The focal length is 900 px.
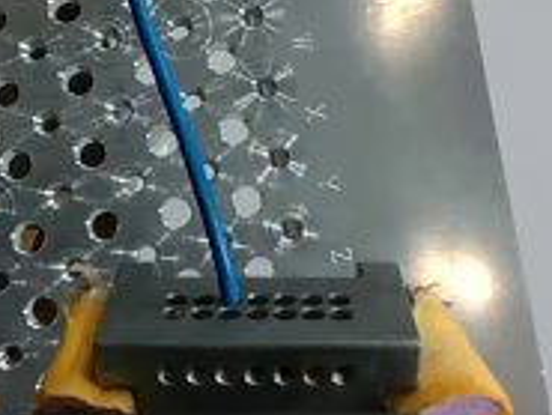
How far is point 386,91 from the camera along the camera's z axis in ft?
0.82

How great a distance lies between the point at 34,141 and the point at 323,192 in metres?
0.08

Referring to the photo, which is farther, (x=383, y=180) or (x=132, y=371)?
(x=383, y=180)

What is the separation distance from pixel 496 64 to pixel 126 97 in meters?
0.11

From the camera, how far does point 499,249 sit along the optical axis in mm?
251

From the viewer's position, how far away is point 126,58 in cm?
24.2

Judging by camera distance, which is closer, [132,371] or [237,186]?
[132,371]

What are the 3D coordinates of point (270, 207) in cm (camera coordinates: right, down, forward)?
(-0.2, 0.0, 24.5)

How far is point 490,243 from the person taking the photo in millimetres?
251

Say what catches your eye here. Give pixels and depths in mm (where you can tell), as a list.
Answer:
- black connector [258, 338]: 106 mm
- blue cable [165, 91]

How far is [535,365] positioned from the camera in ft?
0.82

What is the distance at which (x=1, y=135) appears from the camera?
0.24m

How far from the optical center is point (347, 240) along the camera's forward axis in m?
0.25

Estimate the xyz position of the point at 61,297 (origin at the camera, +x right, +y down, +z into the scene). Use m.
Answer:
(-0.057, 0.024, 0.237)

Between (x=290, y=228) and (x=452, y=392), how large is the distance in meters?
0.14

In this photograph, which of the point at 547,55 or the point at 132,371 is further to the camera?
the point at 547,55

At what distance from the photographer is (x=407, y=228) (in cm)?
24.9
